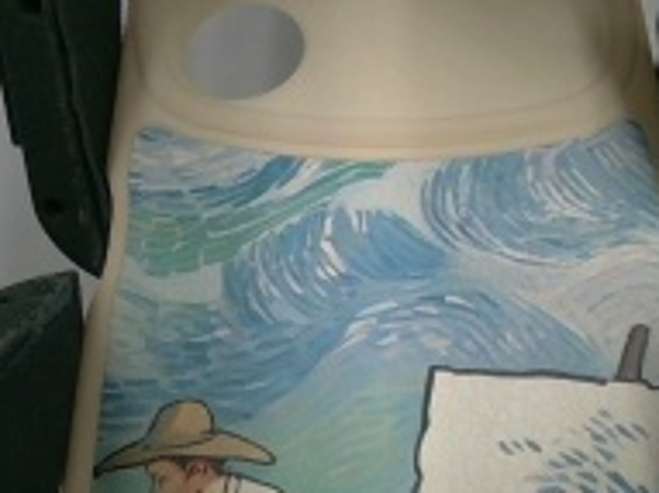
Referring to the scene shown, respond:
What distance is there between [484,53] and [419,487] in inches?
2.25

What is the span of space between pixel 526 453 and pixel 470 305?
0.017 m

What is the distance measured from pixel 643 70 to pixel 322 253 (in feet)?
0.165

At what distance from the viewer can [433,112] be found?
0.315 feet

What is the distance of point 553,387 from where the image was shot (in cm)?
8.1

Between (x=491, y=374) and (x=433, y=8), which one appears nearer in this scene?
(x=491, y=374)

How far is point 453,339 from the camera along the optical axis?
83mm

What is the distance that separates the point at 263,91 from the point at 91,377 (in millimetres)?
45

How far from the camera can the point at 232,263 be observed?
0.087 metres

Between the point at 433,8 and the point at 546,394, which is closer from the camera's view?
the point at 546,394

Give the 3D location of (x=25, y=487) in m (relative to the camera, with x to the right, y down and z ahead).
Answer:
(-0.030, 0.024, 0.074)

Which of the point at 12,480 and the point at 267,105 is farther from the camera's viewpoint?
the point at 267,105

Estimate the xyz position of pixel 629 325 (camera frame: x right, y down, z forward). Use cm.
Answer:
(3.4, 0.9, 8.4)

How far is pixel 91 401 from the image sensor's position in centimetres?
8.1

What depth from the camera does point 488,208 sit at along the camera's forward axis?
90mm

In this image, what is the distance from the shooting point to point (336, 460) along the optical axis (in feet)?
0.253

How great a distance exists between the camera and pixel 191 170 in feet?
0.306

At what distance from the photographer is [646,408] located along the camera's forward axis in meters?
0.080

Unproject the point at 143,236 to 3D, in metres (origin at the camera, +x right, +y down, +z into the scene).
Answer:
(-0.022, -0.001, 0.090)

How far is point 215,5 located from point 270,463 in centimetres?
6.3

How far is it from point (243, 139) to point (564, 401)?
49 millimetres
